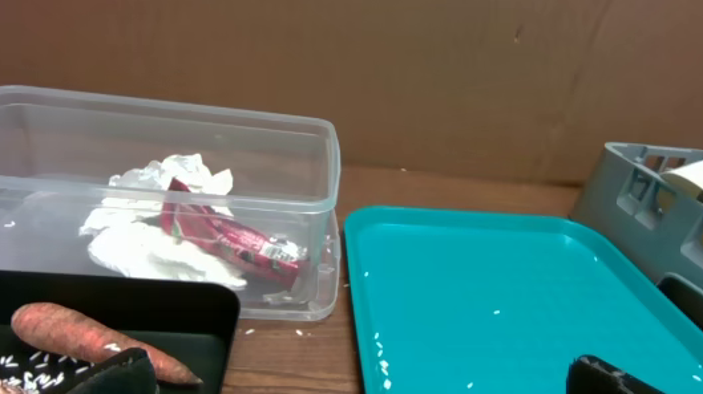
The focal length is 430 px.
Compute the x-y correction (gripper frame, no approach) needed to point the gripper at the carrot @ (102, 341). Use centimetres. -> left: 16.2 cm, down: 11.4 cm
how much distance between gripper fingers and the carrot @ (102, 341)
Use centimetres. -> 24.0 cm
